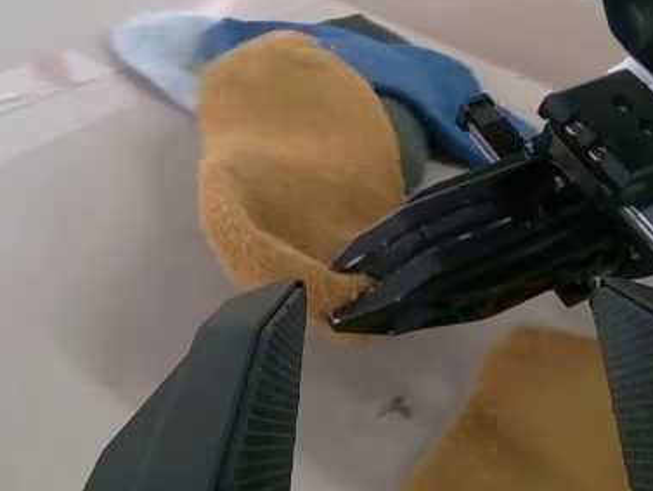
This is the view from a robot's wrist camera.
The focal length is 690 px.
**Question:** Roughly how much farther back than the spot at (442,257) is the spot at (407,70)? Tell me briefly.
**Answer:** Looks like 14.8cm.

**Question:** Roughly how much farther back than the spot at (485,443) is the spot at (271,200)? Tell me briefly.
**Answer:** Looks like 2.9cm.

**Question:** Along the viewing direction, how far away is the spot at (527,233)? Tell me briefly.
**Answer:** 18.6cm or so.

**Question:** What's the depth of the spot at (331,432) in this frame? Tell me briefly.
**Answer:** About 19.2cm from the camera.

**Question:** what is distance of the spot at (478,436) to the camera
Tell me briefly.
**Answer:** Roughly 18.7cm.

